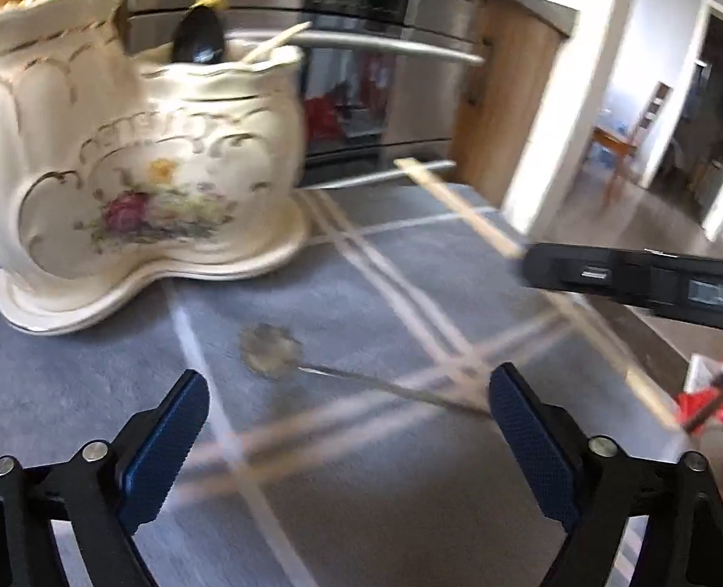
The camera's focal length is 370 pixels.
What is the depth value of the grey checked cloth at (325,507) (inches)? Around 5.0 in.
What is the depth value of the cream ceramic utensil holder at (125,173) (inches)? Around 4.6 in.
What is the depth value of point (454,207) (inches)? Around 12.2 in.
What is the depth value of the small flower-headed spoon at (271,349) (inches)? Around 6.9 in.
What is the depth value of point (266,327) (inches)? Around 7.2 in.
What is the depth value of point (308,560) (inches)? Around 4.3 in.
